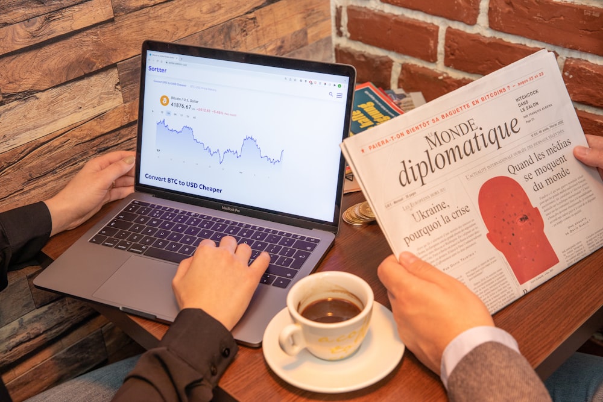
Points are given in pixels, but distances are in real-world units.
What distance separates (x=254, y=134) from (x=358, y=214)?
220mm

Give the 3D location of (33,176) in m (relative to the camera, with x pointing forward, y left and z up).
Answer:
(1.00, 0.49, 0.04)

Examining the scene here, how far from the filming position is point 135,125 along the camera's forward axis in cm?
115

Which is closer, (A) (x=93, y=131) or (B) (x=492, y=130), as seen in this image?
(B) (x=492, y=130)

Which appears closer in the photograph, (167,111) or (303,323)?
(303,323)

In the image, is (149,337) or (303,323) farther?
(149,337)

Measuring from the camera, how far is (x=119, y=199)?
41.8 inches

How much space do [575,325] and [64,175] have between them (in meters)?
0.89

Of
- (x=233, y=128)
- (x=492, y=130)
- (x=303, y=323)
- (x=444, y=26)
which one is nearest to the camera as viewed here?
(x=303, y=323)

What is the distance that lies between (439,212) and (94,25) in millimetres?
716

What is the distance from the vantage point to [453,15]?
117 centimetres

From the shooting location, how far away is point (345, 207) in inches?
39.1

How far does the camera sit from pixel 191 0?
3.76ft

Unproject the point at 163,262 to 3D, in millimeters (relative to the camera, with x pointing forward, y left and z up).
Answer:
(864, 216, -96)

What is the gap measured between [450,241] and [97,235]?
0.59 m

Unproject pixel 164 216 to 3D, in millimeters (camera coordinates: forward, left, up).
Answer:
(961, 238, -26)

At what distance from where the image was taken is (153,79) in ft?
3.19

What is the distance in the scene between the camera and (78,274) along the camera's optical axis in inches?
34.0

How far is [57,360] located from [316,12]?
100 cm

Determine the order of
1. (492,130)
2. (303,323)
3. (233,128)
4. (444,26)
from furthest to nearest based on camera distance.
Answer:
(444,26) > (233,128) > (492,130) > (303,323)

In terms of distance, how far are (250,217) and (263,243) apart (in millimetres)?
77

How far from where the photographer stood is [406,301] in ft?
2.15

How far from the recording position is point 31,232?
0.93m
